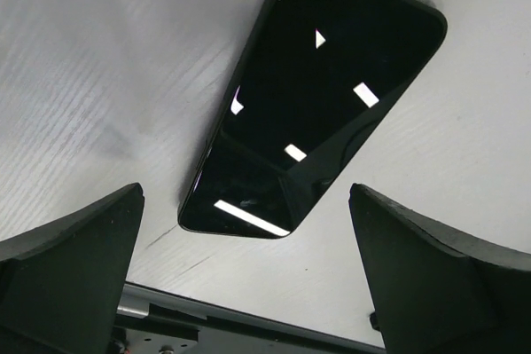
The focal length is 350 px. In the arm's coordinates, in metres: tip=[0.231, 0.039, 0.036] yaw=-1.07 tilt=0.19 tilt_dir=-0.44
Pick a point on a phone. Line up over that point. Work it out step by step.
Phone: at (339, 43)
Where the gripper would land: (240, 162)
Offset right in the picture ~ 0.037 m
Offset up in the picture ~ 0.056 m
Picture right, in the arm's axes = (cos(yaw), sin(yaw)) = (cos(-1.07), sin(-1.07)) = (0.480, -0.877)
Picture up, in the arm's axes = (-sin(yaw), cos(yaw)) = (0.877, 0.480)
Move = offset right * picture right + offset up * picture up = 0.037 * (0.480, -0.877) + 0.056 * (0.877, 0.480) = (0.067, -0.006) m
Goal = tip + move = (0.231, 0.039) + (0.067, -0.006) = (0.298, 0.033) m
Distance to move = sqrt(0.067**2 + (-0.006)**2) = 0.067 m
Already lined up (within 0.02 m)? 0.067 >= 0.02, so no
